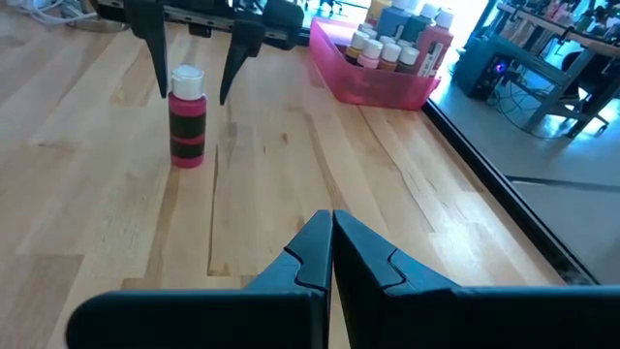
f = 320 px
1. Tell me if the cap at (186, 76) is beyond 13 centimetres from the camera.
yes
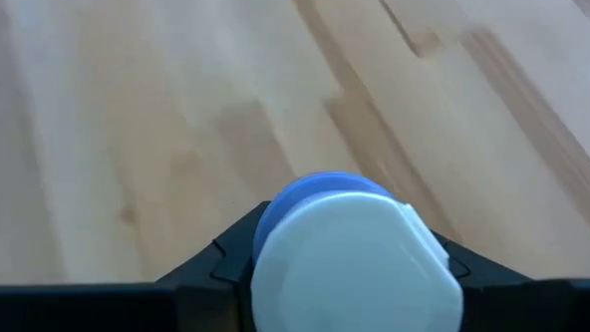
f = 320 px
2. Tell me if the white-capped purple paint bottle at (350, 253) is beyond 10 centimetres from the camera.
no
